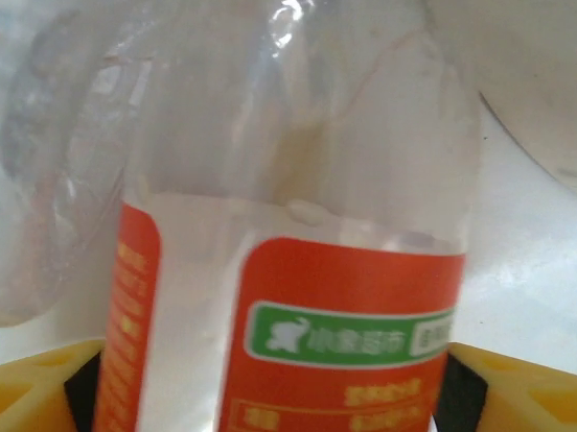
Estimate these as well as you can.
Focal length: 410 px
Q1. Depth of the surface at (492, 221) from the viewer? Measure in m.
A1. 0.113 meters

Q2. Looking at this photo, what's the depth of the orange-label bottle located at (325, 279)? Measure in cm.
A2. 5.4 centimeters

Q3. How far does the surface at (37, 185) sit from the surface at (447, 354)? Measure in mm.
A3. 96 millimeters

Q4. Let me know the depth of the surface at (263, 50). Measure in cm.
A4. 8.9 centimeters

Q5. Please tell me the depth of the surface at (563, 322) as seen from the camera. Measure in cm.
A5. 12.4 centimeters

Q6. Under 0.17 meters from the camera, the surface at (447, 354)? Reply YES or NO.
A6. YES

